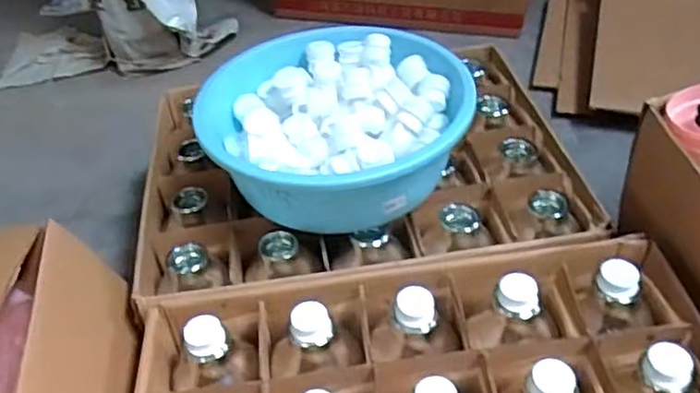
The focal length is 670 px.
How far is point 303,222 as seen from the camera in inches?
33.84

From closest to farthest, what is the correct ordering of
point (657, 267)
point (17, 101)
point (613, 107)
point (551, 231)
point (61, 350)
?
point (61, 350), point (657, 267), point (551, 231), point (613, 107), point (17, 101)

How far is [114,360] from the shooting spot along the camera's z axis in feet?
2.61

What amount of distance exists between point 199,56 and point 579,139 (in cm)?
97.1

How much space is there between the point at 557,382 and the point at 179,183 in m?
0.63

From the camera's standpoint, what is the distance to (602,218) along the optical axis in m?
0.88

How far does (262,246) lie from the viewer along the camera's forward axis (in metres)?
0.87

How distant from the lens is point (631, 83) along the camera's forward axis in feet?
4.76

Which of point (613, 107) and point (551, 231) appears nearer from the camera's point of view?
point (551, 231)

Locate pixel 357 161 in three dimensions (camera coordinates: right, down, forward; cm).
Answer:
(1.0, -4.5, 88.2)

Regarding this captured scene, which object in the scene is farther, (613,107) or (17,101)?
(17,101)

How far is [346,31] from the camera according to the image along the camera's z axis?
1.02 metres

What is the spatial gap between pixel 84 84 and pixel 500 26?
108.5cm

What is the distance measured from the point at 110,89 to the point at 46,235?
0.96 meters

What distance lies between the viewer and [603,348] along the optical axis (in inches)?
28.60

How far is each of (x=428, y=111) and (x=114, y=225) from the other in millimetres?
673

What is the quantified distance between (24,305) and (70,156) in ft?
2.54

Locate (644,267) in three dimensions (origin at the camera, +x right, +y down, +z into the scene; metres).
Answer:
(0.359, 0.087, 0.821)

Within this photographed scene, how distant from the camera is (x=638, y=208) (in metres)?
0.92

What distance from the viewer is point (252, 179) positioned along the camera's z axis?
0.80 m

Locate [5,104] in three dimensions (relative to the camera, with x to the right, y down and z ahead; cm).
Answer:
(-85.5, -22.8, 166.9)

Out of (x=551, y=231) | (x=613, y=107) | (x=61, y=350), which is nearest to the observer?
(x=61, y=350)
